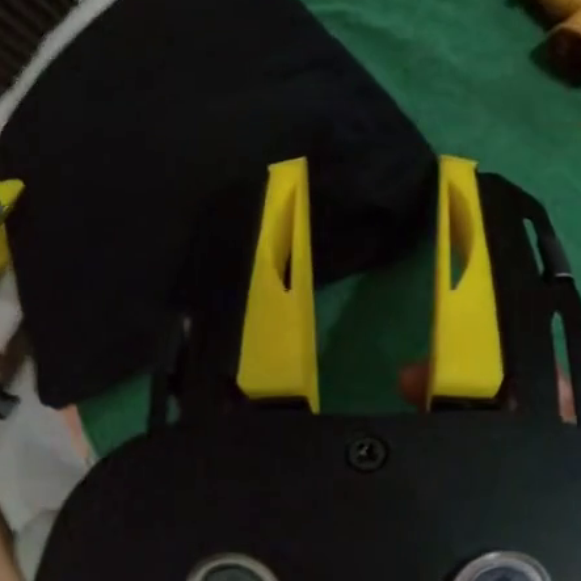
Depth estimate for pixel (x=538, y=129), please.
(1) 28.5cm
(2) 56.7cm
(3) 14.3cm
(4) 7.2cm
3
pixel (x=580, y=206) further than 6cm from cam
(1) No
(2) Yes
2
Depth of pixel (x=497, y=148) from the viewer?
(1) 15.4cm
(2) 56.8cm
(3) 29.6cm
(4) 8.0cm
1
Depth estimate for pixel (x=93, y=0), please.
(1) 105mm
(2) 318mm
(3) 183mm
2
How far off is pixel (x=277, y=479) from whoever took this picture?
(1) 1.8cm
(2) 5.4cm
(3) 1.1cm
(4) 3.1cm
2
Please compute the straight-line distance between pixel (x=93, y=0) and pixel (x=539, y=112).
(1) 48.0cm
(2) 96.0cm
1
